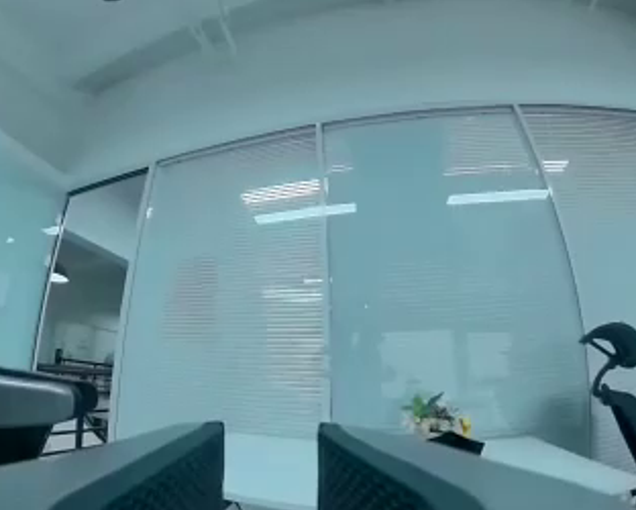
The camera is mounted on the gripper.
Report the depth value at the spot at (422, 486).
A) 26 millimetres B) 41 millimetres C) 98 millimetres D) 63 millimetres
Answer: D) 63 millimetres
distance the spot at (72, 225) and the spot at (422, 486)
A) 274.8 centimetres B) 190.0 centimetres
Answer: A) 274.8 centimetres
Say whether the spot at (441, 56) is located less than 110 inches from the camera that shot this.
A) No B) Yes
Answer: B) Yes
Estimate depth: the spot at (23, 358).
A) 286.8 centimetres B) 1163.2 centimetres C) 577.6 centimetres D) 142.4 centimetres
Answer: D) 142.4 centimetres
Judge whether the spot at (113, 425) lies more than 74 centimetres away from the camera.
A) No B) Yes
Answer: B) Yes
